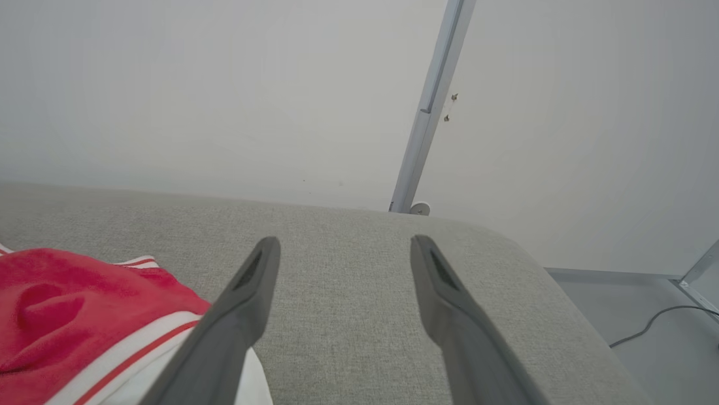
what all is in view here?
A red and white piece of fabric on a grey upholstered surface, a grey metal post, a pale wall, a cable on the floor and the two gripper fingers.
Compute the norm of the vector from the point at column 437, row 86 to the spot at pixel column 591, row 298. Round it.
33 in.
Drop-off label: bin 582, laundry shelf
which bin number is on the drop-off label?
Bin 582
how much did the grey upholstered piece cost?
Can't tell from a photo.
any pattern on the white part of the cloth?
Yes, a red stripe runs along the white band.
